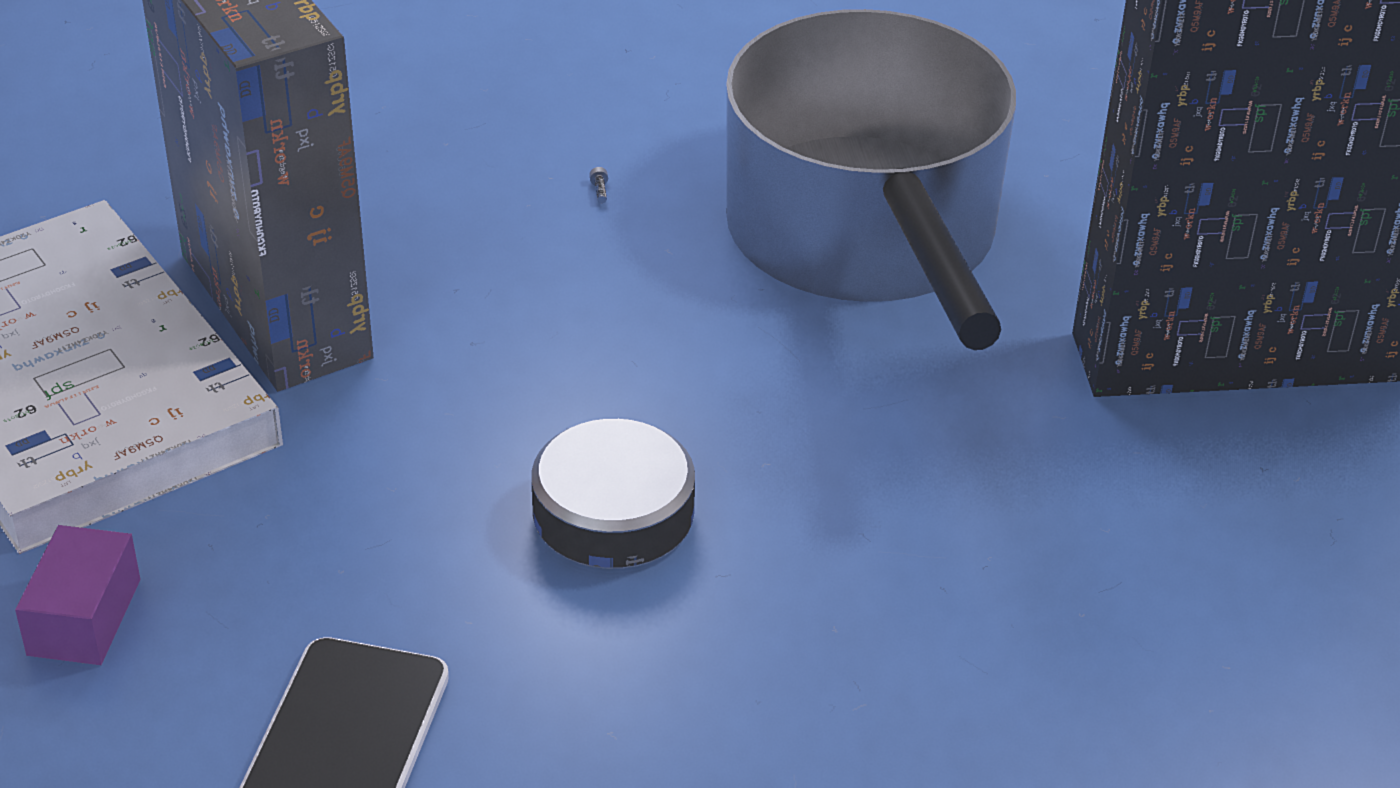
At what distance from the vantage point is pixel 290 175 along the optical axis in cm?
123.8

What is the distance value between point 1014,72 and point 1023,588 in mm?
478

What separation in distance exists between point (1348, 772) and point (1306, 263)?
0.293 metres

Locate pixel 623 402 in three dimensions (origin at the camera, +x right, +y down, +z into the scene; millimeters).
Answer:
(-43, 5, 1322)

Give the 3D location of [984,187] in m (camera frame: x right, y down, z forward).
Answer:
(0.165, -0.120, 1.375)

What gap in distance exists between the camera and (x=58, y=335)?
131.2cm

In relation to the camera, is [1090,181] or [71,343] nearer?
[71,343]

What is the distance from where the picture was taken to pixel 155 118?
151.9 cm

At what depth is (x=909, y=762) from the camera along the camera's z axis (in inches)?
44.57

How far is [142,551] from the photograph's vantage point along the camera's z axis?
4.027 ft

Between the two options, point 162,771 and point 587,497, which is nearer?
point 162,771

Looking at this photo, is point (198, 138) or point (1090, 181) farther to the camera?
point (1090, 181)

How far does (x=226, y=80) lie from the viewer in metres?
1.202

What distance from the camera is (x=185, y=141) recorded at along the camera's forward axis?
1.315 m

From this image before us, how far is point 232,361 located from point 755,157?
1.043ft

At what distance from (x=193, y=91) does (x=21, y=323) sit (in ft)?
0.561

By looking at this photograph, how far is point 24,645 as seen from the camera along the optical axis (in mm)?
1166
